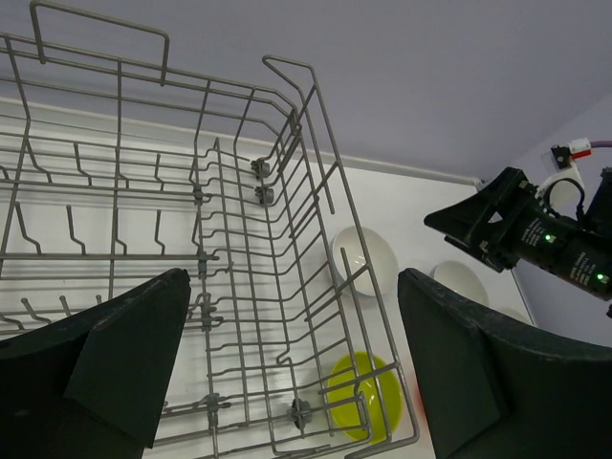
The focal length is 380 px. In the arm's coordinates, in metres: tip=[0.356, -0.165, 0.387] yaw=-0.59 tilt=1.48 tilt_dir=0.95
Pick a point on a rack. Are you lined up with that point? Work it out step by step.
Rack: pixel (107, 209)
Going straight down, the gripper lands at: (179, 405)
Error right in the picture ≈ -0.134 m
Error up in the picture ≈ 0.229 m
Picture right, in the arm's axes = (cos(yaw), sin(yaw)) = (cos(-0.59), sin(-0.59)) = (0.831, -0.556)
Picture up, in the arm's axes = (-sin(yaw), cos(yaw)) = (0.556, 0.831)
Move = error right × picture right + error up × picture up = -0.134 × (0.831, -0.556) + 0.229 × (0.556, 0.831) = (0.016, 0.265) m
New position = tip + move = (0.356, -0.165) + (0.016, 0.265) = (0.372, 0.100) m
Distance to move = √(0.016² + 0.265²) = 0.265 m
Lined up (within 0.02 m)? 0.265 ≥ 0.02, so no
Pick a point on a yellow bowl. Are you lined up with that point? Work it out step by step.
Yellow bowl: pixel (345, 415)
Going straight down, the gripper lands at: (179, 405)
Error right in the picture ≈ 0.213 m
Error up in the picture ≈ 0.004 m
Picture right, in the arm's axes = (cos(yaw), sin(yaw)) = (cos(-0.59), sin(-0.59)) = (0.831, -0.556)
Picture up, in the arm's axes = (-sin(yaw), cos(yaw)) = (0.556, 0.831)
Move = error right × picture right + error up × picture up = 0.213 × (0.831, -0.556) + 0.004 × (0.556, 0.831) = (0.179, -0.115) m
New position = tip + move = (0.356, -0.165) + (0.179, -0.115) = (0.535, -0.280) m
Distance to move = √(0.179² + (-0.115)²) = 0.213 m
Lined up (within 0.02 m)? 0.213 ≥ 0.02, so no
